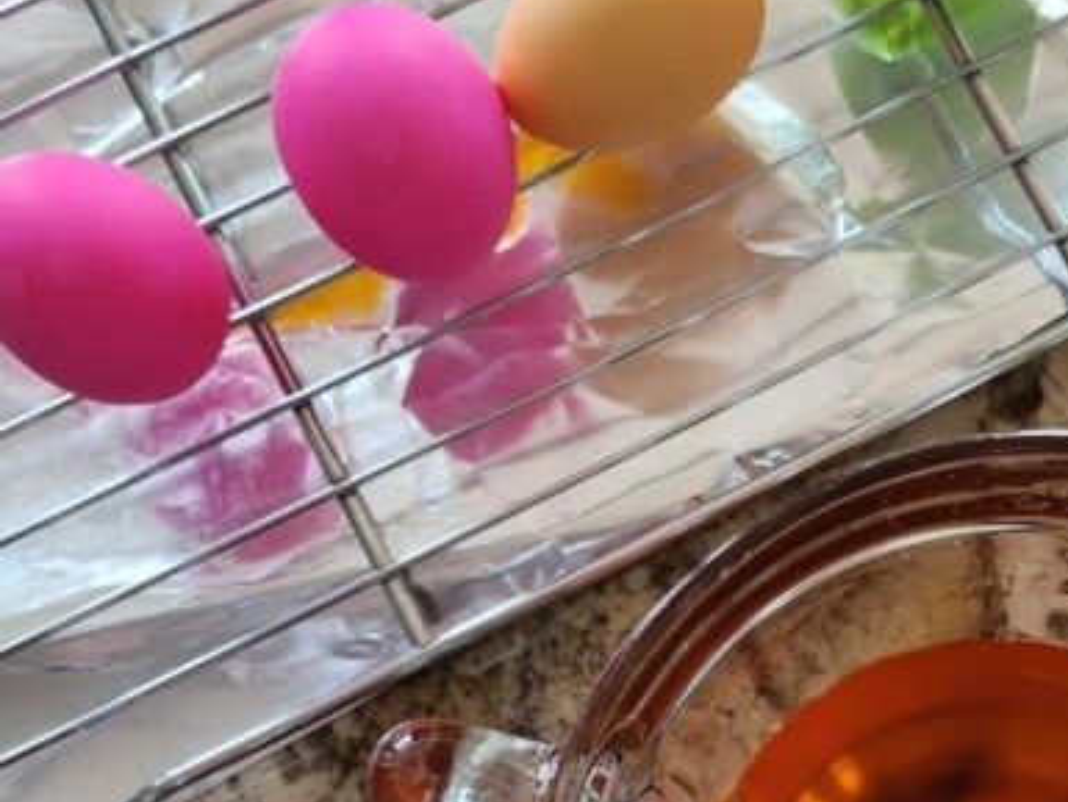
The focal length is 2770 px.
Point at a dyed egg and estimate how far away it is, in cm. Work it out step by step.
Position in the image: (395, 140)
Endpoints: (325, 12), (464, 276)
Apparent size = √((464 − 325)² + (276 − 12)²) = 298 px
Real size ≈ 5.4 cm
Distance = focal length × real size ÷ apparent size = 2770 × 5.4 ÷ 298 = 50.2 cm
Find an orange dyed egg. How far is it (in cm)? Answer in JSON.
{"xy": [631, 26], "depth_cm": 50.3}
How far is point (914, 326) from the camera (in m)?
0.537
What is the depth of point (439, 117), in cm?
49.8
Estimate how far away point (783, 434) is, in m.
0.533
